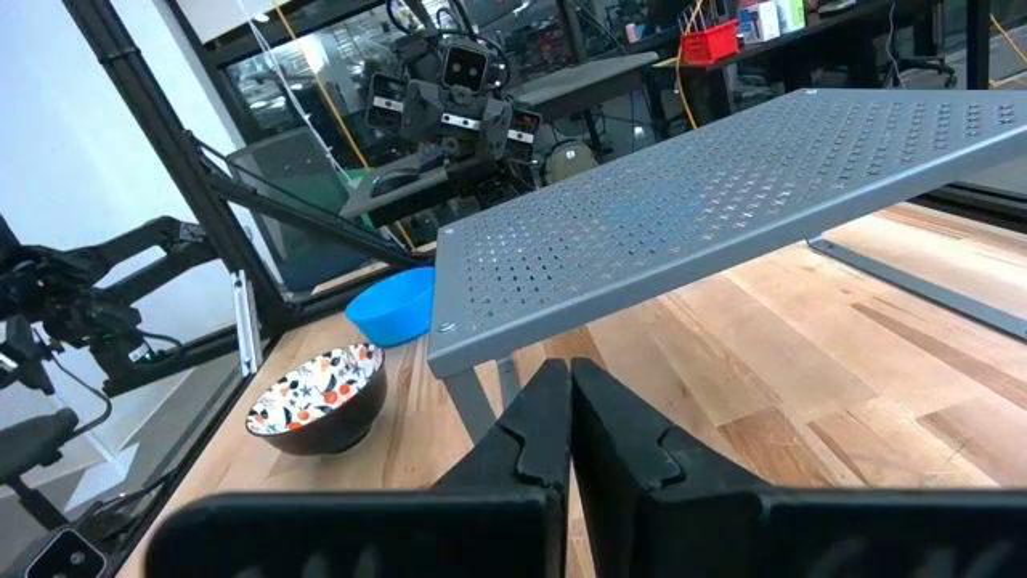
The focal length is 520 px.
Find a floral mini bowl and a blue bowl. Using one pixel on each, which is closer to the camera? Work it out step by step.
Floral mini bowl: at (308, 426), depth ≈ 38.8 cm
Blue bowl: at (382, 318), depth ≈ 57.1 cm
Compare the depths: 38.8 < 57.1
Closer: floral mini bowl
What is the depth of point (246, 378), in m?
0.661
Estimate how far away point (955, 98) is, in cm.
28.3
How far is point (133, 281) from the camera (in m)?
0.779
